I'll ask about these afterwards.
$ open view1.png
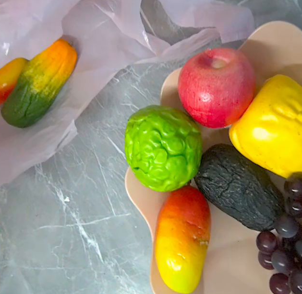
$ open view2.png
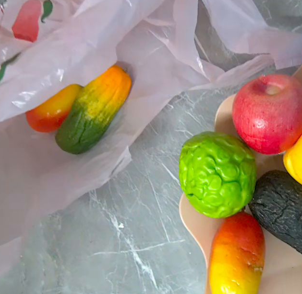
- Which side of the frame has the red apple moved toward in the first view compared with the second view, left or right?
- Left
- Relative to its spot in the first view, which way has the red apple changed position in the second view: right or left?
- Right
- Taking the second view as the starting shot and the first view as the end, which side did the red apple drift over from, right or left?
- Right
